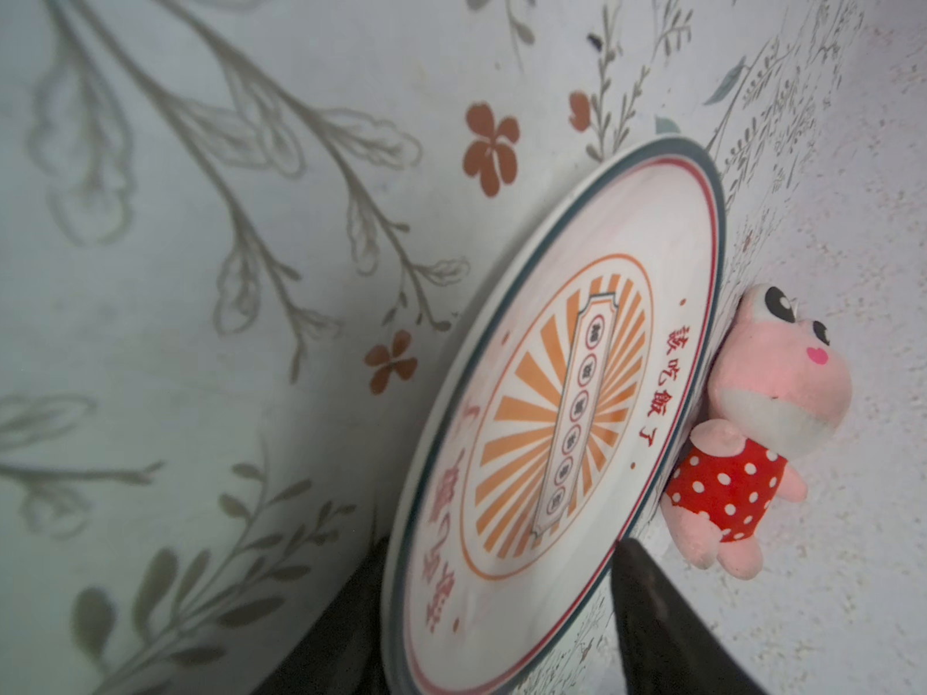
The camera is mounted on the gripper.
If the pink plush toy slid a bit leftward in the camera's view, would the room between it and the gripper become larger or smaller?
smaller
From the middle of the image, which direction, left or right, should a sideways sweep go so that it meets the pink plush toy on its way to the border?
right
